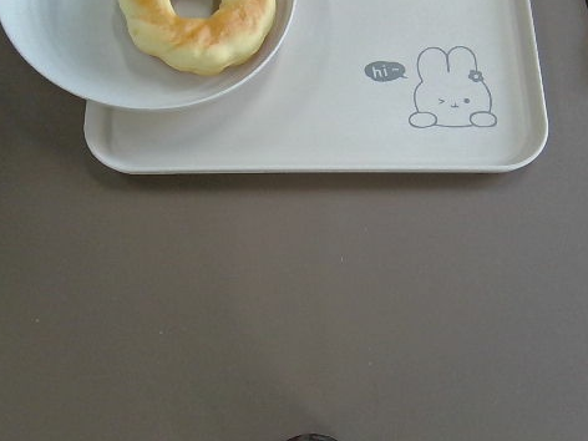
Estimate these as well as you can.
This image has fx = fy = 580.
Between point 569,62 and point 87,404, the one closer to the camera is point 87,404.
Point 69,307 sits 36 cm from the camera.
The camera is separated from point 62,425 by 34 cm.
